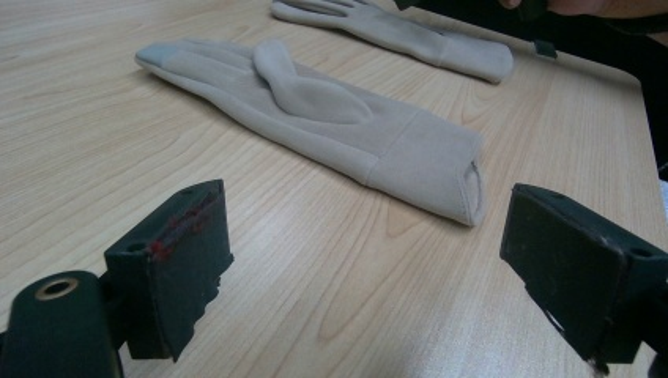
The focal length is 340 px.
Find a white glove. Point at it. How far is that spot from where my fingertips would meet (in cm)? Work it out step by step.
Where the fingertips would meet: at (363, 212), depth ≈ 11.4 cm
White glove: at (363, 133), depth ≈ 21.0 cm
Forward = object depth - fingertip depth = 21.0 - 11.4 = 9.6 cm
Right of the fingertips ≈ 0.8 cm
Down from the fingertips ≈ -4.2 cm
Distance = √(forward² + right² + down²) = √(9.6² + 0.8² + (-4.2)²) = 10.5 cm
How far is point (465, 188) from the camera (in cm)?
17.9
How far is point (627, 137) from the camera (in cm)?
26.1
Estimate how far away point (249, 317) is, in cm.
12.6
